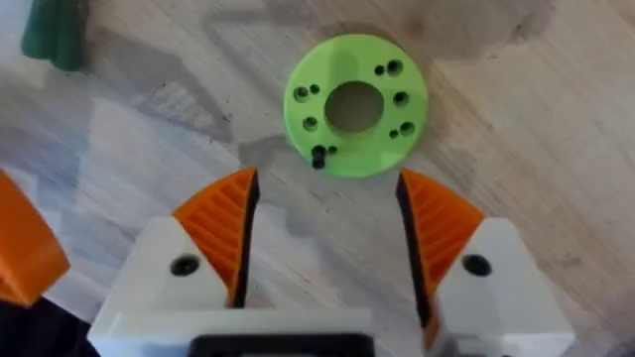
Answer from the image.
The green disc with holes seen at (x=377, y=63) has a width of 88 millimeters.
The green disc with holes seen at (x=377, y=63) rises 21 millimeters from the table.
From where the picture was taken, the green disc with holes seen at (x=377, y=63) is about 211 millimeters away.
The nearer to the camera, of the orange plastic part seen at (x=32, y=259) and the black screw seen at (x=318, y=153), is the orange plastic part.
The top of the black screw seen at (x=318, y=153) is 24 millimeters above the table.
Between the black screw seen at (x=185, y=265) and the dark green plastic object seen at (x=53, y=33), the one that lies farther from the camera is the dark green plastic object.
